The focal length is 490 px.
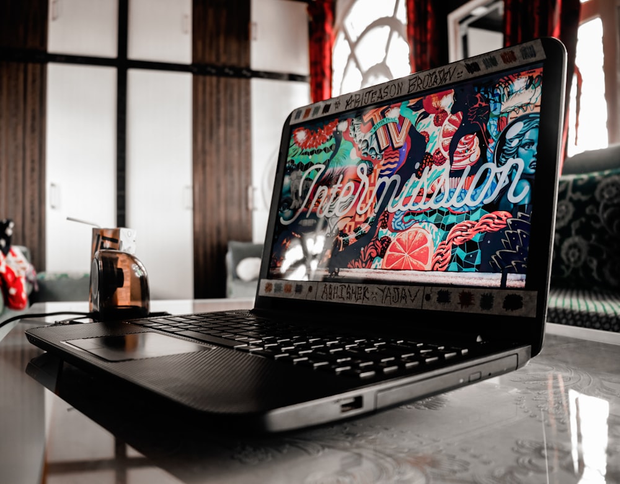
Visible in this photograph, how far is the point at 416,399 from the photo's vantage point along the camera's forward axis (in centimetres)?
28

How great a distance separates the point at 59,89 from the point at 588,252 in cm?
374

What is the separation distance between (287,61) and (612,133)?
9.42ft

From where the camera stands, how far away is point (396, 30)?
338 cm

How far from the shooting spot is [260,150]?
4230mm

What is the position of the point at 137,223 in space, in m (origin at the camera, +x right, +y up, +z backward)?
(-1.38, 0.15, -3.93)

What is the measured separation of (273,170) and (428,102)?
382cm

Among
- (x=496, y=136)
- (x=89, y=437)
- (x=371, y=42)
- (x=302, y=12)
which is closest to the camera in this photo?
(x=89, y=437)

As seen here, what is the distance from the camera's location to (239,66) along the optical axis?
4176 millimetres

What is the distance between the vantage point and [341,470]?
23 cm

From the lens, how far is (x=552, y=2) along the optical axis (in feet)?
7.07

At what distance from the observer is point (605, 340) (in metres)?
0.58

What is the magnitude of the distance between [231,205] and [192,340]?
12.4ft

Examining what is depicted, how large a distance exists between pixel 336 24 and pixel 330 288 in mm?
3972

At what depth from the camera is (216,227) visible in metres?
4.12

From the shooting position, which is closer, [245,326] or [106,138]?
[245,326]

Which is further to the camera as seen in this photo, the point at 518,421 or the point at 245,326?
the point at 245,326

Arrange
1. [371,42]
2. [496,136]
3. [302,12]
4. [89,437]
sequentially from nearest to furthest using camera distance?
[89,437], [496,136], [371,42], [302,12]

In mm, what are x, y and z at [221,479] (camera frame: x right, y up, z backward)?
(-40, -106, -220)

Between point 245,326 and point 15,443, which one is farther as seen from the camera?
point 245,326

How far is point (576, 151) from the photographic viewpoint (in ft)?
7.32

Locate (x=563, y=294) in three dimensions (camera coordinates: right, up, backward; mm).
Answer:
(779, -161, -1508)

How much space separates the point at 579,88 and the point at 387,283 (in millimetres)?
2141
